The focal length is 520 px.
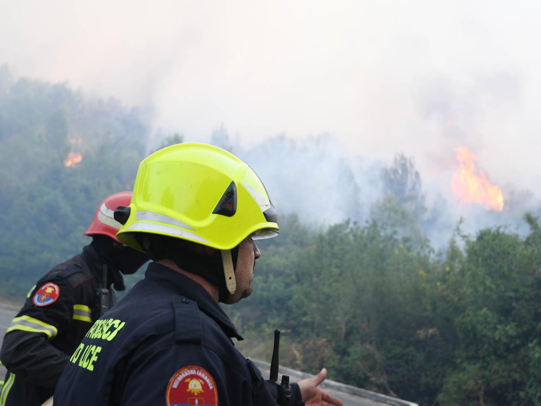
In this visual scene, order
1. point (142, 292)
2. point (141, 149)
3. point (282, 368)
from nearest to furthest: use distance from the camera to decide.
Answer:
point (142, 292)
point (282, 368)
point (141, 149)

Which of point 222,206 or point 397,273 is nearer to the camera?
point 222,206

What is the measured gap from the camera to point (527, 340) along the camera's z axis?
1044 centimetres

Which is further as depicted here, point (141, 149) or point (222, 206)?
point (141, 149)

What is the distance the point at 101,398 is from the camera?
122 centimetres

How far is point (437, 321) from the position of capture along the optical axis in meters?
12.8

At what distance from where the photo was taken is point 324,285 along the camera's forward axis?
650 inches

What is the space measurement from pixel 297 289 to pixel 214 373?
18.6 m

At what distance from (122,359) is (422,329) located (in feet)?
41.5

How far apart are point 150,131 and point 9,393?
2630 inches

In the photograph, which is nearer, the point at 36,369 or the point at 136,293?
the point at 136,293

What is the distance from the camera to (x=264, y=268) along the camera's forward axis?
23.0 metres

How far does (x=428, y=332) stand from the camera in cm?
1254

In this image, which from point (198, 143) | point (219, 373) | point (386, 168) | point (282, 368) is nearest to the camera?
point (219, 373)

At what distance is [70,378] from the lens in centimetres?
144

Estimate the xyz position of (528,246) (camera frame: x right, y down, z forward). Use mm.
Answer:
(5798, 966, 11691)

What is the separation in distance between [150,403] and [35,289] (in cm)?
189

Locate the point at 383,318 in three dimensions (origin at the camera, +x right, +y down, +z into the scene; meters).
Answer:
(2.95, 3.04, 13.67)

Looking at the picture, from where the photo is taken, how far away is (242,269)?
1.58 m

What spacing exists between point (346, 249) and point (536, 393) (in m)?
9.37

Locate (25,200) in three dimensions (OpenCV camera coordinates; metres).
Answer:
(-16.88, -0.19, 36.13)

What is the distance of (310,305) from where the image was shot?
16.3m

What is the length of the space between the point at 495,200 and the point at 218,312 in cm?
3365
